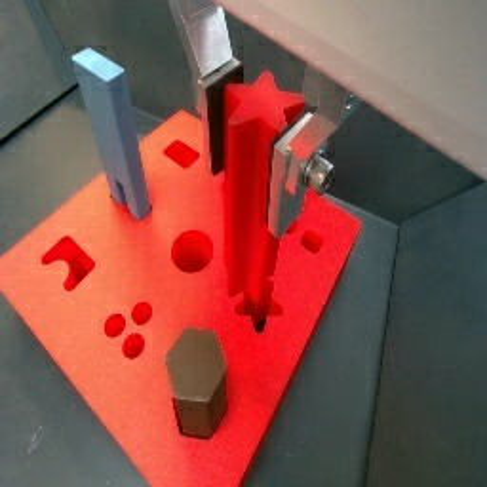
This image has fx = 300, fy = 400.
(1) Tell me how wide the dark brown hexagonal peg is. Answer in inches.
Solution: 1.1 inches
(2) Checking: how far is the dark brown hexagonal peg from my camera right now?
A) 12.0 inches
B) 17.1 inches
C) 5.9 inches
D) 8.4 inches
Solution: C
